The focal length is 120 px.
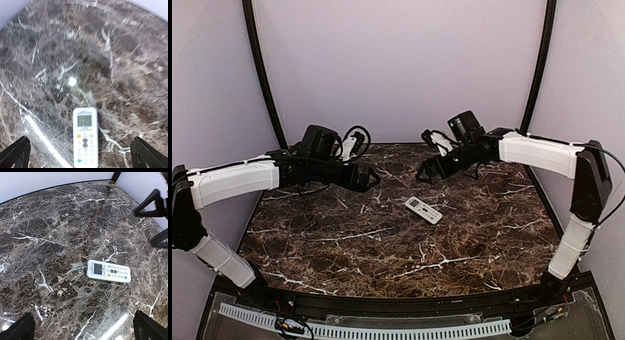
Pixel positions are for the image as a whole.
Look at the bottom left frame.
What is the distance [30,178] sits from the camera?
361 mm

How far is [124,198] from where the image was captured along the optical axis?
0.565 m

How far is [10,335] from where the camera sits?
0.179 feet

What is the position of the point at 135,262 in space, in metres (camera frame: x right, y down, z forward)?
(0.175, 0.023, 0.382)

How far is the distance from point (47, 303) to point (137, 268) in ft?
0.980

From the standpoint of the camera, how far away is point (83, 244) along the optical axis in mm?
356

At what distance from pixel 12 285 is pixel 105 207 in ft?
1.453

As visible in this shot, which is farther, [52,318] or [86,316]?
[86,316]

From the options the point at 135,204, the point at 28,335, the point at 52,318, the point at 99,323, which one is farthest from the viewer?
the point at 135,204

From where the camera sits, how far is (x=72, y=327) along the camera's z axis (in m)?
0.245

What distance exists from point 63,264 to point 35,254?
77 mm

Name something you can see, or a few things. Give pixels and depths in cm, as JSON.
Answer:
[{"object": "remote control", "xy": [108, 271], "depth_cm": 31.1}]

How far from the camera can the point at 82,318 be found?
26.1cm

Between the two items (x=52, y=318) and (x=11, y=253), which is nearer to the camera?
(x=52, y=318)

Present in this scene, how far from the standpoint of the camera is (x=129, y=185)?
655 millimetres

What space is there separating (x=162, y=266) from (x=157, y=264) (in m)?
0.034

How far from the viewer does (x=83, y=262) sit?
329 millimetres

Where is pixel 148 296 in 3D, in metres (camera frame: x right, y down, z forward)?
(0.211, 0.130, 0.338)
